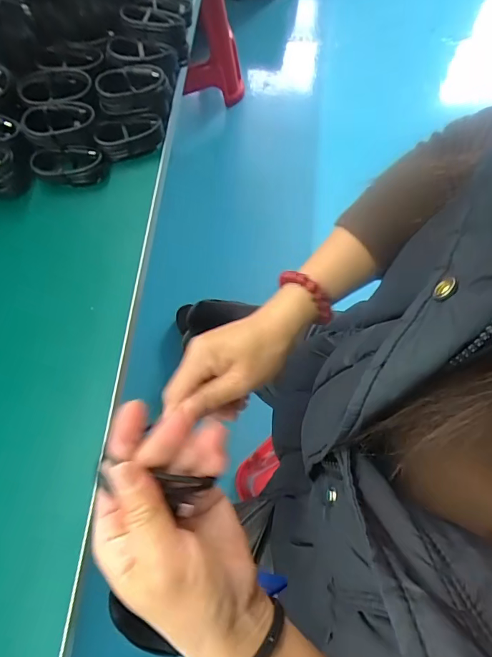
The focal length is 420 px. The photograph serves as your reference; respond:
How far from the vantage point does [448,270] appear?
0.18 meters

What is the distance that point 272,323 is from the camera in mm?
322

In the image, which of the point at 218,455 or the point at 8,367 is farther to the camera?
the point at 8,367

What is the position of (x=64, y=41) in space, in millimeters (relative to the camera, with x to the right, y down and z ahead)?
(-189, -299, 439)

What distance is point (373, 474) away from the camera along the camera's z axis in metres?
0.18

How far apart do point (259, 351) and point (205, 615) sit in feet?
0.55

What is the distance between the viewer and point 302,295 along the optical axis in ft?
1.09

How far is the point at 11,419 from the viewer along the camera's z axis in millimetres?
495

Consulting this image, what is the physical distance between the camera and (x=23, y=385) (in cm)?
50.1

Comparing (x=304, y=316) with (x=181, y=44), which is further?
(x=181, y=44)

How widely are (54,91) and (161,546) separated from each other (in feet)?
1.43

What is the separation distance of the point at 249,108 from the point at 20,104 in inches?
41.23

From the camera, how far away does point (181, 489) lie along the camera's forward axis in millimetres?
238

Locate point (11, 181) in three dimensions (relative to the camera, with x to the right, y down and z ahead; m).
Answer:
(-0.237, -0.148, 0.424)

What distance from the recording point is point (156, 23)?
43.7 cm

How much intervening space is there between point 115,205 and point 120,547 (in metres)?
0.35

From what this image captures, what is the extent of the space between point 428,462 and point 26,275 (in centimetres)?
45.3

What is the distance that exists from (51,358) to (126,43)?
1.161 ft

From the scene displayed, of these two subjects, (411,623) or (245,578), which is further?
(245,578)

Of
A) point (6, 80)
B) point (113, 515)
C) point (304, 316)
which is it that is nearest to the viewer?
point (113, 515)

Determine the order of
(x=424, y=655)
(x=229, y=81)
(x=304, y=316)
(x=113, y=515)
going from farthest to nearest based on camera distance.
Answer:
(x=229, y=81) > (x=304, y=316) > (x=113, y=515) > (x=424, y=655)

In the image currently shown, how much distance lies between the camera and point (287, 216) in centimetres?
192.4

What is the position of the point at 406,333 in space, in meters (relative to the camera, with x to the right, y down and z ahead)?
(0.071, 0.002, 0.186)
